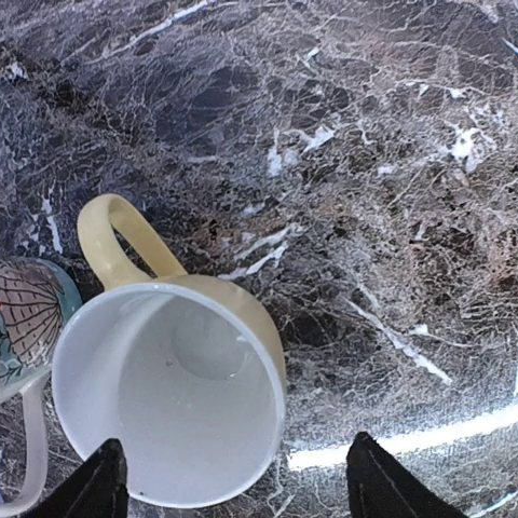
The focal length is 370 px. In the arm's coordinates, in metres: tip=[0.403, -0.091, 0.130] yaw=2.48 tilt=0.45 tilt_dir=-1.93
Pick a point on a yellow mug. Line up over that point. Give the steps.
Yellow mug: at (167, 367)
Going straight down, the gripper lands at: (265, 356)
Error right in the picture ~ -0.053 m
Error up in the picture ~ -0.003 m
Picture right, in the arm's axes = (cos(yaw), sin(yaw)) = (cos(2.48), sin(2.48)) = (-0.789, 0.614)
Picture up, in the arm's axes = (-sin(yaw), cos(yaw)) = (-0.614, -0.789)
Move = error right * picture right + error up * picture up = -0.053 * (-0.789, 0.614) + (-0.003) * (-0.614, -0.789) = (0.044, -0.030) m
New position = tip + move = (0.403, -0.091) + (0.044, -0.030) = (0.447, -0.121) m
Distance to move = sqrt(0.044**2 + (-0.030)**2) = 0.053 m
Lined up already (within 0.02 m)? 0.053 >= 0.02, so no
